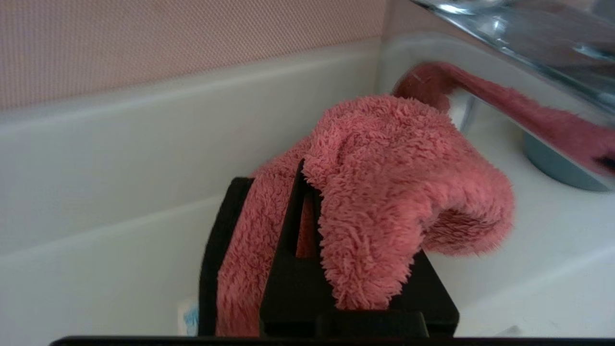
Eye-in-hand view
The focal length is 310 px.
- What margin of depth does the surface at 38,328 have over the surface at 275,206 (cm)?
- It's 7.6 centimetres farther away.
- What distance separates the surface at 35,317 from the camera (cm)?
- About 18.6 centimetres.
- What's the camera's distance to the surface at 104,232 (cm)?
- Roughly 22.2 centimetres.
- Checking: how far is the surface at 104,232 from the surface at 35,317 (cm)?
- 6.1 centimetres
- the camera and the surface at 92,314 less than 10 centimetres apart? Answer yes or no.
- no
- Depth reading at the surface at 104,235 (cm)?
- Somewhere near 22.3 centimetres.
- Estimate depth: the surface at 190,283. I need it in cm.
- It's roughly 19.5 centimetres from the lens.
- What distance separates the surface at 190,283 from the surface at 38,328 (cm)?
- ~8.9 centimetres
